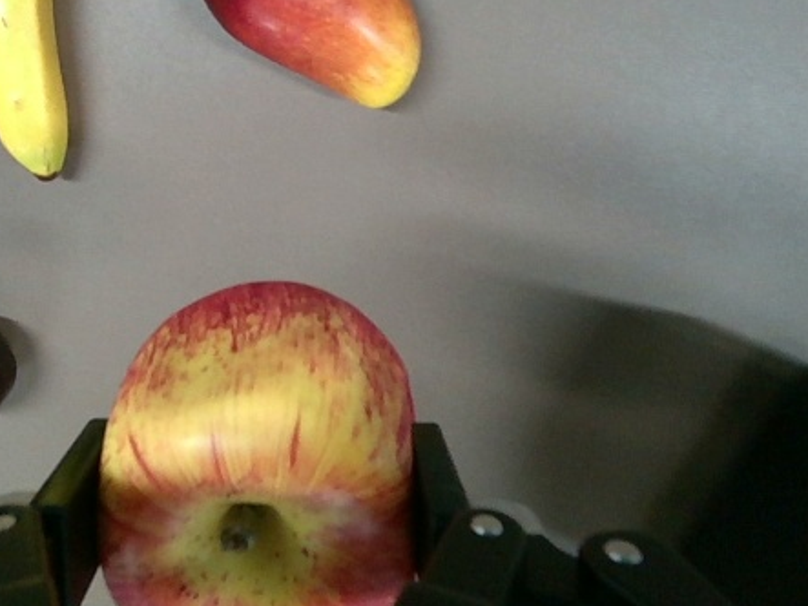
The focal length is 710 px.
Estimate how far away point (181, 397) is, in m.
0.13
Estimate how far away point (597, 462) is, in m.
0.40
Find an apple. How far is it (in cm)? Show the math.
Pixel: (254, 475)
Edge pixels: (103, 459), (411, 459)
Size in pixels = 411 - 103 = 308 px
Physical size: about 5.8 cm
Depth = focal length * physical size / size in pixels = 710 * 5.8 / 308 = 13.4 cm
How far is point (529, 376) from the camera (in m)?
0.40
